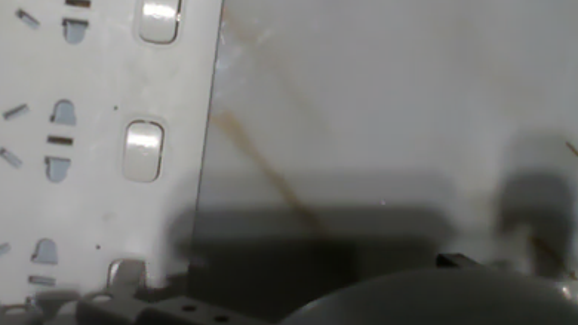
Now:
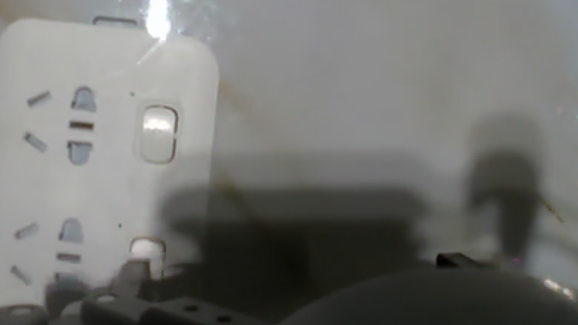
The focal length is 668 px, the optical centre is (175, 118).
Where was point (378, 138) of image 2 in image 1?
[392, 69]
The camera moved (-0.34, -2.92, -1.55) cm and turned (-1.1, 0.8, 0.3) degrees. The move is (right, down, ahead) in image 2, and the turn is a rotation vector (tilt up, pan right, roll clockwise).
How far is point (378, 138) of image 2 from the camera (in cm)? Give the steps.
Same point in image 1: (392, 69)
Lens distortion: small
Corrected for the turn = (392, 69) rotated by (1.1, -0.8, -0.3) degrees = (382, 55)
Shift in y = 55 − 138 = -83 px
Pixels from centre = 55 − 118 = -63 px
Depth = (focal length × move down − pixels from centre × move ahead) / shift = (668 × (-2.92) − (-63) × (-1.55)) / (-83) = (-1950.56 − 97.65) / (-83) = -2048.21 / (-83) = 24.7 cm
